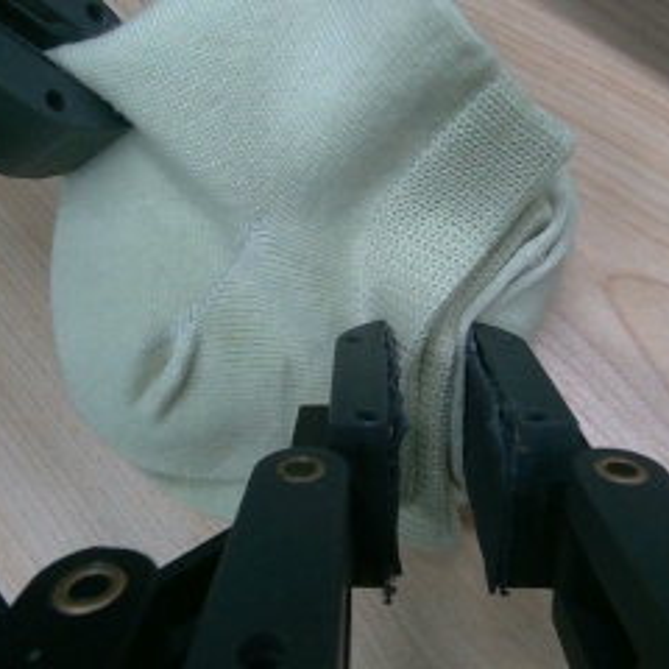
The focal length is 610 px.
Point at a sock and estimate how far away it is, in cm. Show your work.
Pixel: (302, 210)
Edges: (51, 274), (547, 274)
Span in pixels = 547 - 51 = 496 px
Physical span ≈ 7.4 cm
Distance = focal length × physical span / span in pixels = 610 × 7.4 / 496 = 9.1 cm
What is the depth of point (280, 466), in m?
0.065
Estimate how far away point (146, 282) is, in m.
0.089
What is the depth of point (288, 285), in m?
0.090
